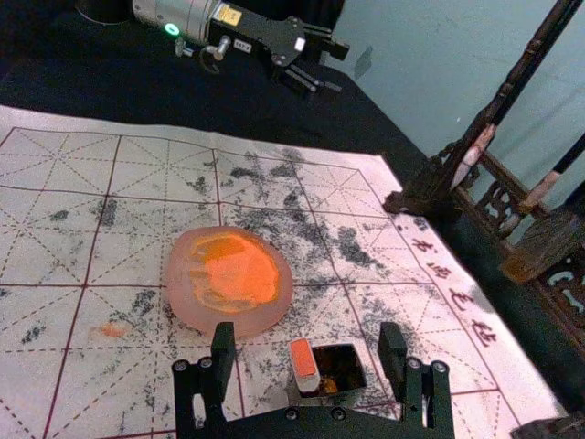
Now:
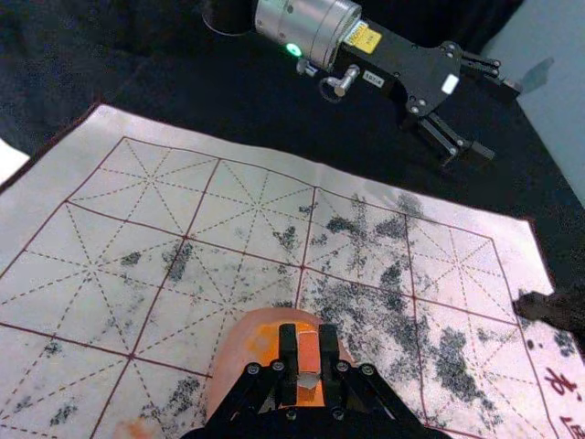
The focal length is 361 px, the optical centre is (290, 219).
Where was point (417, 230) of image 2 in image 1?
[303, 170]
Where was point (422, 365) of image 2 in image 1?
[329, 250]
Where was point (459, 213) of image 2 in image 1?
[331, 156]
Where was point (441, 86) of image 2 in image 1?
[293, 46]
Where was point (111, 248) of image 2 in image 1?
[35, 210]
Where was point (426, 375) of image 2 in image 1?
[333, 256]
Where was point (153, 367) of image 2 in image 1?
[108, 288]
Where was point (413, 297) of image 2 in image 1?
[311, 211]
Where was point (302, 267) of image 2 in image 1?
[218, 202]
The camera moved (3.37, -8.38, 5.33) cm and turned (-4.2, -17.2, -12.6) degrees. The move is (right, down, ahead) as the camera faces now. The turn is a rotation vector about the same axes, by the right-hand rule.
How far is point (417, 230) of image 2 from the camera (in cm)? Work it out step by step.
Match in image 1: (303, 170)
Lens distortion: small
Without the rotation = (303, 170) rotated by (4.2, 17.2, 12.6) degrees = (431, 156)
Disparity in y = 156 - 230 = -74 px
Pixels from centre = 156 - 219 = -63 px
Depth = (focal length × move down - pixels from centre × move ahead) / disparity = (361 × (-8.38) - (-63) × 5.33) / (-74) = (-3025.18 - (-335.79)) / (-74) = -2689.39 / (-74) = 36.3 cm
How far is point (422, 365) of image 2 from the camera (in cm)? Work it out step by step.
Match in image 1: (329, 250)
Lens distortion: small
Without the rotation = (329, 250) rotated by (4.2, 17.2, 12.6) degrees = (439, 246)
Disparity in y = 246 - 365 = -119 px
Pixels from centre = 246 - 219 = 27 px
Depth = (focal length × move down - pixels from centre × move ahead) / disparity = (361 × (-8.38) - 27 × 5.33) / (-119) = (-3025.18 - 143.91) / (-119) = -3169.09 / (-119) = 26.6 cm
